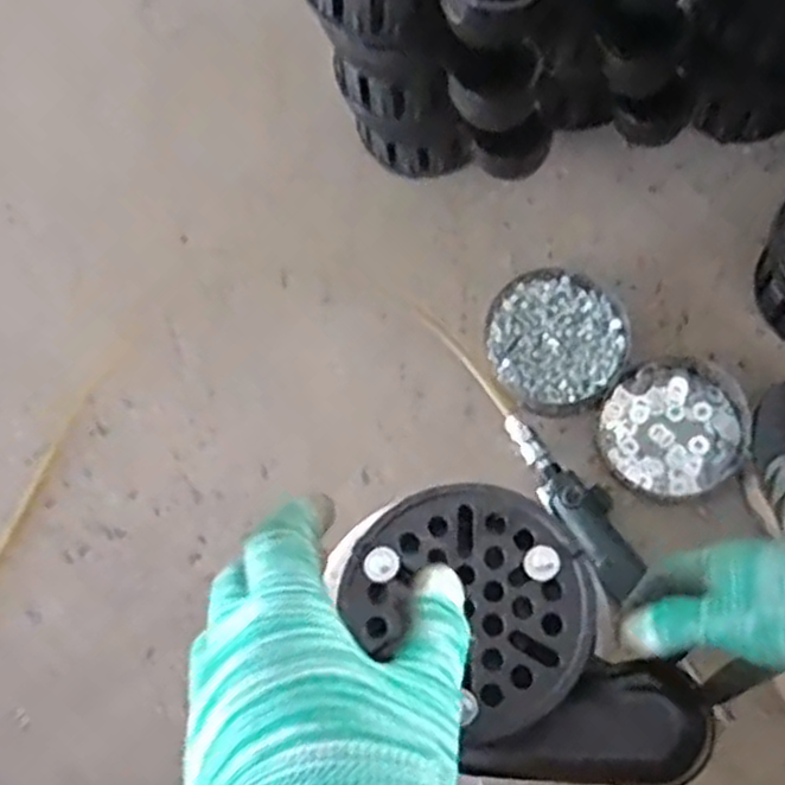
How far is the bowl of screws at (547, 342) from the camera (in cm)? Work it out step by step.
Opposite edges: (483, 342), (631, 342)
Actual size ≈ 14.0 cm
Size in the image = 631 - 483 = 148 px
Focal length ≈ 880 px
Depth = focal length · actual size / size in the image = 880 · 14.0 / 148 = 83.2 cm
